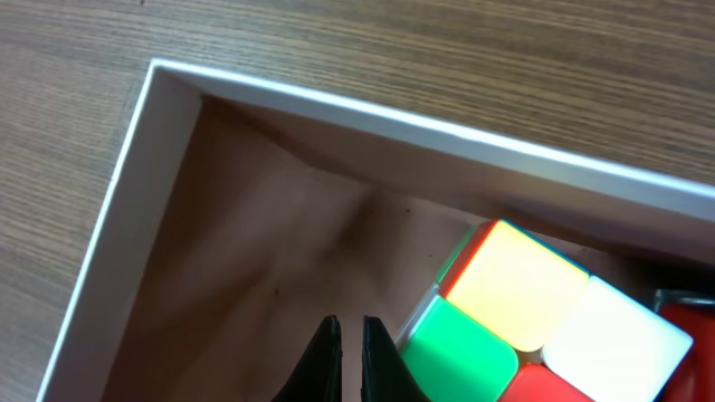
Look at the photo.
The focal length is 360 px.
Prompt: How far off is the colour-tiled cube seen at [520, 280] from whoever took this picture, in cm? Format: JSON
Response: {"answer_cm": 9.1}

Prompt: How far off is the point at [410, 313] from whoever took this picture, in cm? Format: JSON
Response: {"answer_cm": 14.1}

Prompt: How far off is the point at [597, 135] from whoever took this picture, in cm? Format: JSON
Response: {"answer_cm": 13.9}

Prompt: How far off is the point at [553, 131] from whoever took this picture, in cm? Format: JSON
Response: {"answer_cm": 14.2}

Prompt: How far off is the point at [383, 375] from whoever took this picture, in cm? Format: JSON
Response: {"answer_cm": 6.3}

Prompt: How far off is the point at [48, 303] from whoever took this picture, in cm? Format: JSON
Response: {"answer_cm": 17.4}

